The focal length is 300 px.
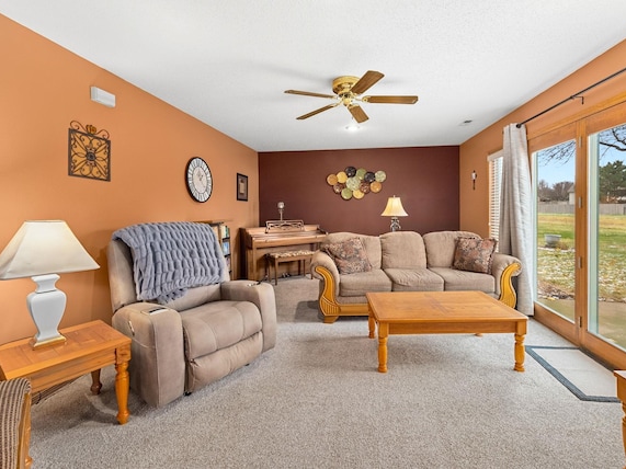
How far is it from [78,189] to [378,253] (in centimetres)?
310

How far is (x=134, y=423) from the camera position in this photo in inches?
68.1

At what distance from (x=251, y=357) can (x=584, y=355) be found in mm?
2704

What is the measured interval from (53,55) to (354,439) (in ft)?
10.4

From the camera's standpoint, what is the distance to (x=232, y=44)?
217cm

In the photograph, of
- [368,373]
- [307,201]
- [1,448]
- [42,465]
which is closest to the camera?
[1,448]

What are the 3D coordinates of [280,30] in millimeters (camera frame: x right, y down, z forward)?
(-216, -1365, 1998)

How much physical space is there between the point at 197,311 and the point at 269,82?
211cm

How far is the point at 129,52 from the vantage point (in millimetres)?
2300

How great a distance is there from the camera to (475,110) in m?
3.54

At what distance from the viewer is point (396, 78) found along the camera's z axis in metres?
2.70

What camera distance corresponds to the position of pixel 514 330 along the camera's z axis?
7.00ft

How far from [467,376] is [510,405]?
0.35m

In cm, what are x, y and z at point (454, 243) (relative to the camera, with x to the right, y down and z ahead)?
(183, 12, 376)

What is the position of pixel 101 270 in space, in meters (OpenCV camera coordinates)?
(-1.76, 0.30, 2.55)

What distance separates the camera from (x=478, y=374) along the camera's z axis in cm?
211

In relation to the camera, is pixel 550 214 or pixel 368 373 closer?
pixel 368 373

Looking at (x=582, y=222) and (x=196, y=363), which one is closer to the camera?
(x=196, y=363)

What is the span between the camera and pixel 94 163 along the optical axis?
2.48 meters

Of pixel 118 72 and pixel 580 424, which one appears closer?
pixel 580 424

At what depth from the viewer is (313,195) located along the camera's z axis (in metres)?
5.93

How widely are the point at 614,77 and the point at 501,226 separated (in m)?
1.73

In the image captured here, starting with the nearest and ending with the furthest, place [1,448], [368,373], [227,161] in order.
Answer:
[1,448] < [368,373] < [227,161]
